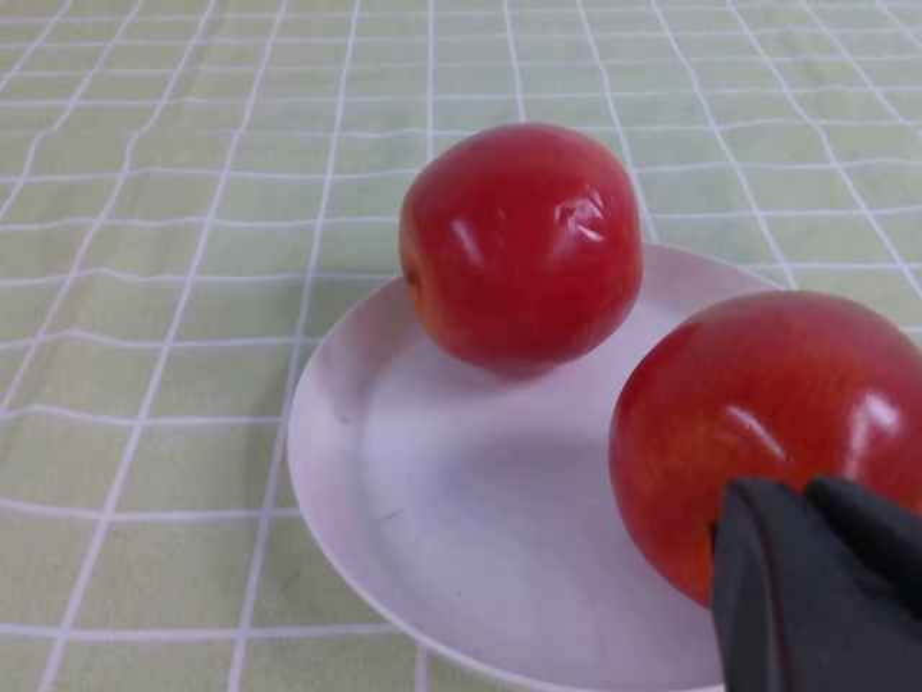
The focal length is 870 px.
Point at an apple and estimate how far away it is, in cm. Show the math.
Position in the image: (523, 265)
Edges: (520, 124), (520, 369)
Size in pixels = 369 − 124 = 245 px
Actual size ≈ 7.5 cm
Depth = focal length × actual size ÷ size in pixels = 870 × 7.5 ÷ 245 = 26.6 cm
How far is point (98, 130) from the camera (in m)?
0.45
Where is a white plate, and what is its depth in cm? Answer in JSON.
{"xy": [453, 489], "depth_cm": 26.9}
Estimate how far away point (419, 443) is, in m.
0.28
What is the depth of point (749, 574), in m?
0.10
